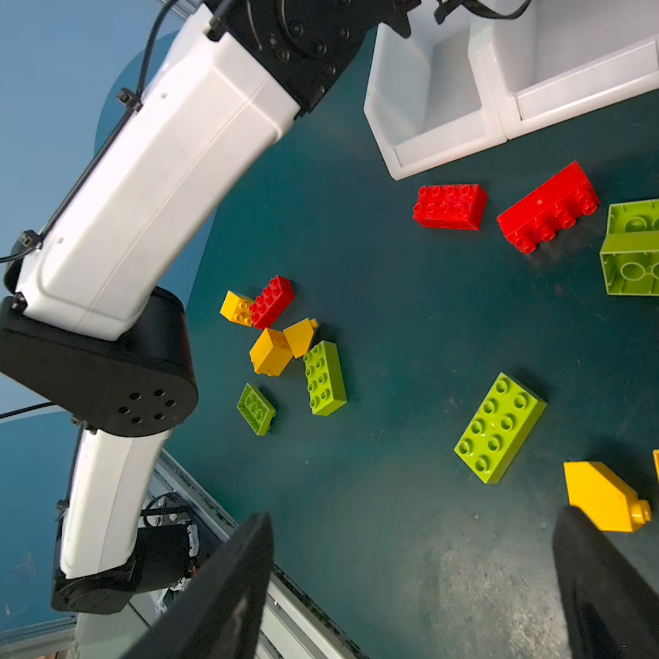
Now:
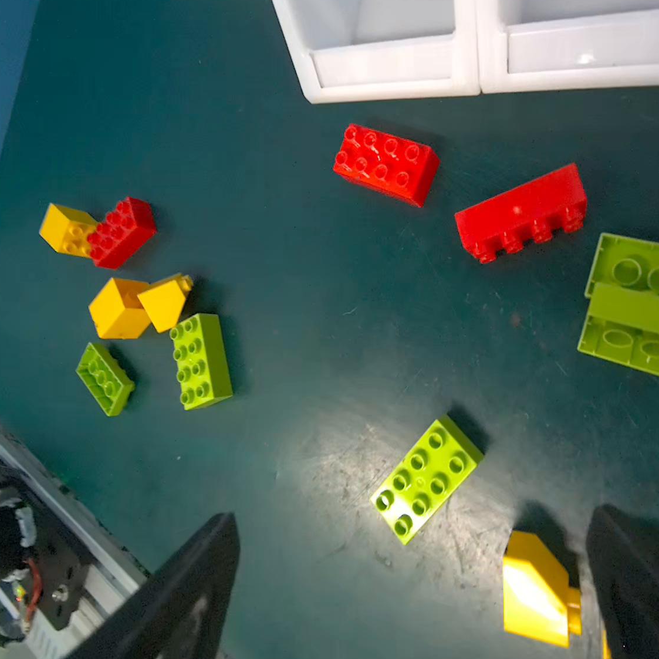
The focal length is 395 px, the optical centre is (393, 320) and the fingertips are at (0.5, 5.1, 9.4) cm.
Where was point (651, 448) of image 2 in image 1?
out of view
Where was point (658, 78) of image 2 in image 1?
[627, 93]
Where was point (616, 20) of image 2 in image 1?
[585, 67]
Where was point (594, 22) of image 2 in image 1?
[571, 73]
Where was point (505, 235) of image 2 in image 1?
[535, 221]
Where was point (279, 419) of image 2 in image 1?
[382, 411]
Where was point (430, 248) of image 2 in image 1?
[487, 255]
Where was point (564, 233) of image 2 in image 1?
[585, 216]
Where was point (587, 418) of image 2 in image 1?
[630, 352]
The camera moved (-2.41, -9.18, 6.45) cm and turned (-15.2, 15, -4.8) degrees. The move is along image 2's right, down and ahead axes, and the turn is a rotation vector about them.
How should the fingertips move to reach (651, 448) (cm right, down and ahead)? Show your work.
Same point in image 1: out of view, so can't triangulate
Estimated depth ≈ 19.9 cm
Right of the camera ≈ 13.0 cm
Down from the camera ≈ 6.0 cm
Offset = (right, down, depth) − fingertips = (13.0, 6.0, 19.9) − (0.5, 5.1, 9.4) = (12.5, 0.9, 10.5) cm
Is that point where the fingertips would close? no
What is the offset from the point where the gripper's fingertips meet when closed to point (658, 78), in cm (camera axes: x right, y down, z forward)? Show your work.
Same point in image 1: (627, 93)
Lens distortion: small
Without the rotation = (627, 93) rotated by (15.2, -15, 4.8) degrees = (557, -11)
Parallax in x = 557 − 658 = -101 px
Pixels from centre = 557 − 393 = 164 px
Depth = (focal length × move right − pixels from centre × move ahead) / parallax = (395 × (-2.41) − 164 × 6.45) / (-101) = (-951.95 − 1057.8) / (-101) = -2009.75 / (-101) = 19.9 cm
Right of the camera ≈ 13.3 cm
Down from the camera ≈ -11.3 cm
Offset = (right, down, depth) − fingertips = (13.3, -11.3, 19.9) − (0.5, 5.1, 9.4) = (12.8, -16.4, 10.5) cm
Is that point where the fingertips would close? no
